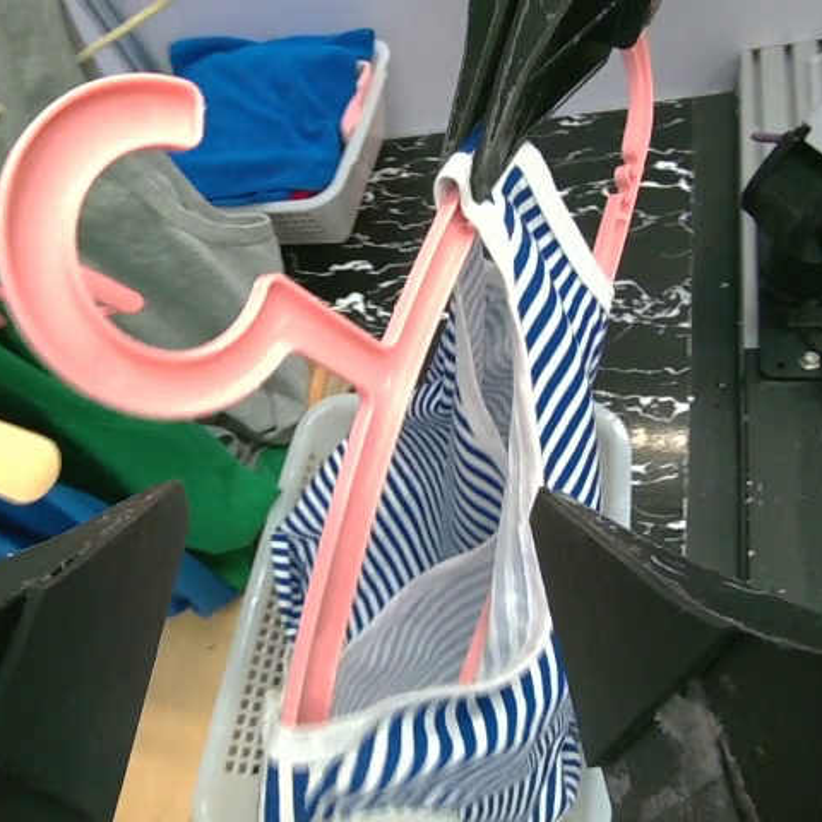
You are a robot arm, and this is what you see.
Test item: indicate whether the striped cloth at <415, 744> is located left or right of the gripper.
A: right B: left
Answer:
A: right
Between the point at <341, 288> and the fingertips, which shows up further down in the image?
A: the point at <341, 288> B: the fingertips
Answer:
B: the fingertips
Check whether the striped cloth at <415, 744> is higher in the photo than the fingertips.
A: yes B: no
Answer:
B: no
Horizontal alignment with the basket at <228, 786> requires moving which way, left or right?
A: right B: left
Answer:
B: left
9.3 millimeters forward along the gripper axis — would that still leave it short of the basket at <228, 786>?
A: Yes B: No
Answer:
A: Yes
